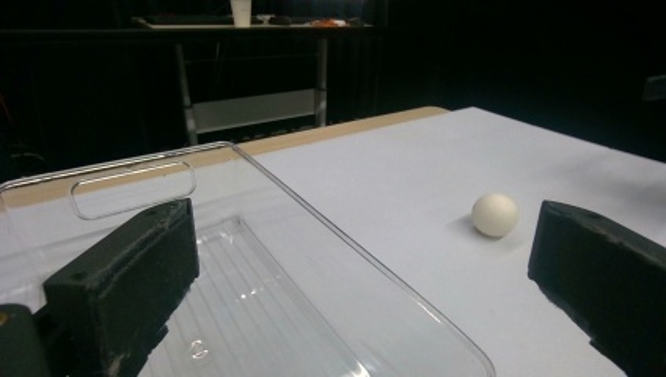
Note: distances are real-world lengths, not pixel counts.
the spot at pixel x=270, y=223–the spot at pixel x=344, y=16 distance: 1528 millimeters
closer: the spot at pixel x=187, y=96 or the spot at pixel x=541, y=184: The spot at pixel x=541, y=184
straight-line distance the spot at pixel x=487, y=230 to the spot at pixel x=193, y=297: 254 millimeters
the spot at pixel x=270, y=223 depth (from camera): 296 millimeters
closer one (the spot at pixel x=344, y=16, the spot at pixel x=193, y=297): The spot at pixel x=193, y=297
distance from camera to the spot at pixel x=487, y=230: 311 millimeters
measured depth of the spot at pixel x=58, y=80: 1143 millimeters
the spot at pixel x=187, y=96–the spot at pixel x=541, y=184 distance: 1540 millimeters
